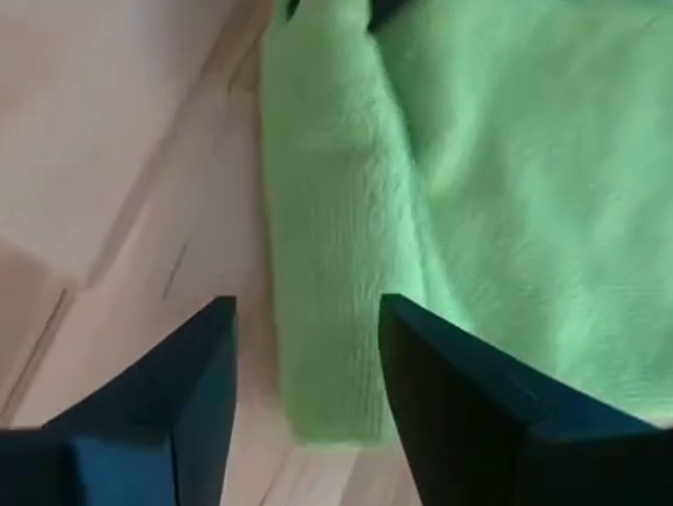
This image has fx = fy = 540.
In the tool frame, what's the up/down move from the current aim to the lime green microfiber towel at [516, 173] in meters?
Answer: Up by 0.010 meters.
What is the lateral distance, with direction, from the gripper tips to the lime green microfiber towel?
A: right by 0.074 meters
B: left by 0.074 meters
Answer: A
Along the approach axis only, how far from the fingertips to the lime green microfiber towel?
A: 0.621 meters
B: 0.077 meters
C: 0.155 meters
D: 0.310 meters
Answer: B
